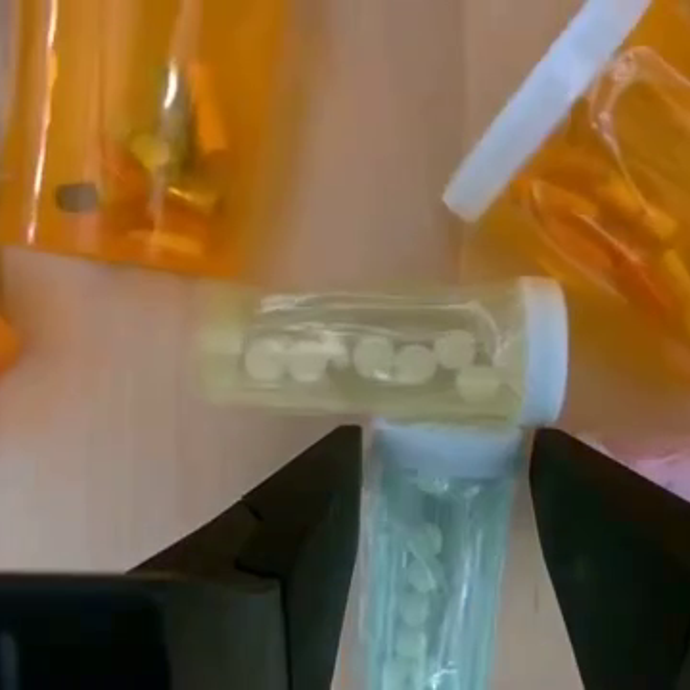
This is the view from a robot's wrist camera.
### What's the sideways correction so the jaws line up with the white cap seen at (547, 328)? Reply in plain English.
With respect to the gripper tips, the lateral displacement of the white cap seen at (547, 328) is 1.4 centimetres to the right.

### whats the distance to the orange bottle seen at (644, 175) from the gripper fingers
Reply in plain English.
The separation between the fingertips and the orange bottle seen at (644, 175) measures 5.7 centimetres.

